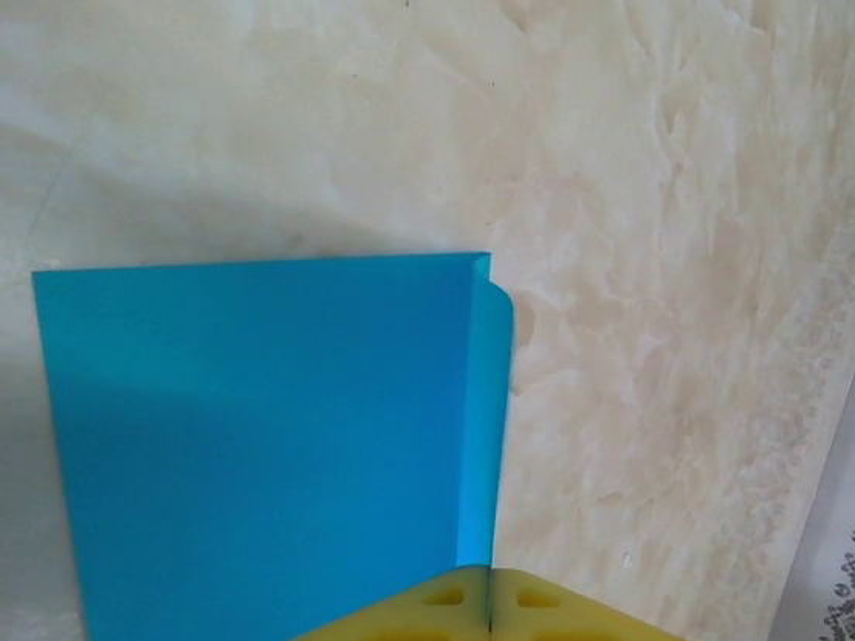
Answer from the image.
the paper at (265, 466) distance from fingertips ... 51mm.
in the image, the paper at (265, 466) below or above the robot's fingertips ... Above.
